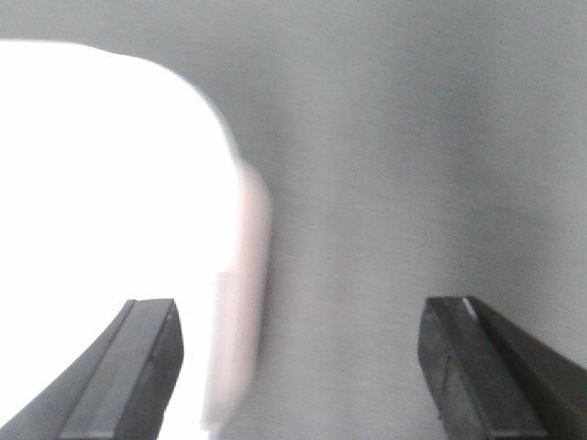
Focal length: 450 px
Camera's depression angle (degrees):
76
